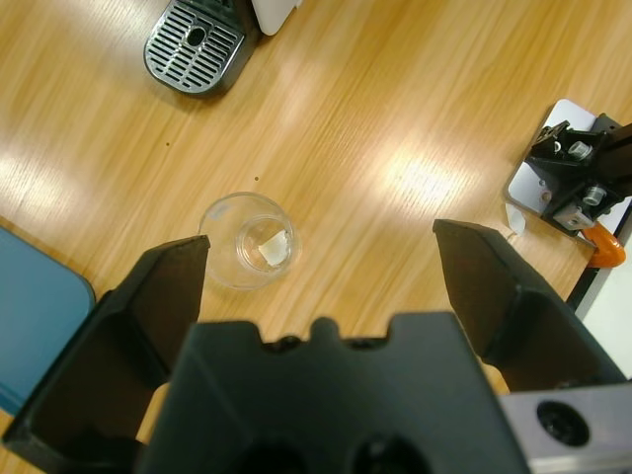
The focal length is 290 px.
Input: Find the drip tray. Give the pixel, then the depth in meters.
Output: (196, 43), 0.273 meters
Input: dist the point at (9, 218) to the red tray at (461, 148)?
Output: not in the image
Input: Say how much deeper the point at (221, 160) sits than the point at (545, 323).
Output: 0.226 meters
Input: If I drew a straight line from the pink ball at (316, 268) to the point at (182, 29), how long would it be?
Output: no pink ball in view
